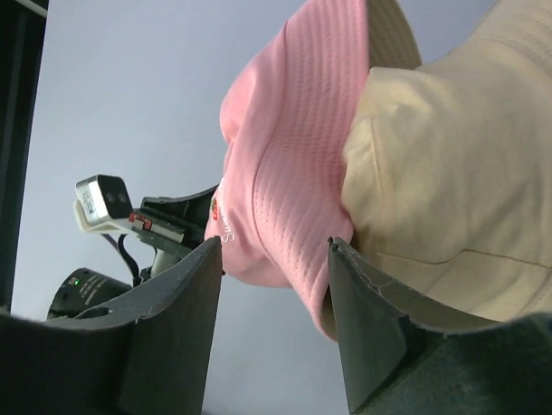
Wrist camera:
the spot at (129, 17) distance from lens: 69.7 centimeters.
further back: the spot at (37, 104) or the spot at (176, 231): The spot at (37, 104).
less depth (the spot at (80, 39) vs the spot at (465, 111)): The spot at (465, 111).
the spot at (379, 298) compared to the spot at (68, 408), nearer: The spot at (68, 408).
